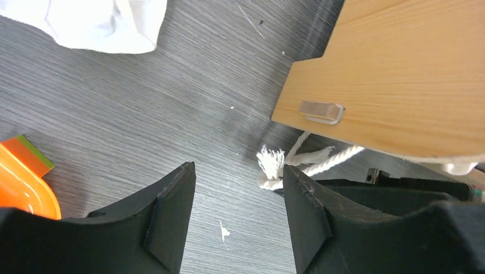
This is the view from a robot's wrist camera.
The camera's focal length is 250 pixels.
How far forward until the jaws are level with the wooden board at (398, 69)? 32 millimetres
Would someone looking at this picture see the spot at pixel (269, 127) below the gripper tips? No
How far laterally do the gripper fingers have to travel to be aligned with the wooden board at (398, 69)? Right 87 millimetres
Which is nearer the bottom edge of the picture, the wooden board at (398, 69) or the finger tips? The finger tips
